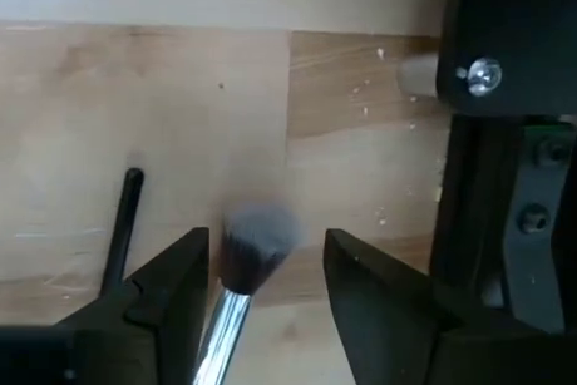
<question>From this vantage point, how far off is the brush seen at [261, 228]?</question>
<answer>It's about 12.6 cm away.</answer>
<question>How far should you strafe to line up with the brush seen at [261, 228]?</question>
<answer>About 0.1 cm left.</answer>
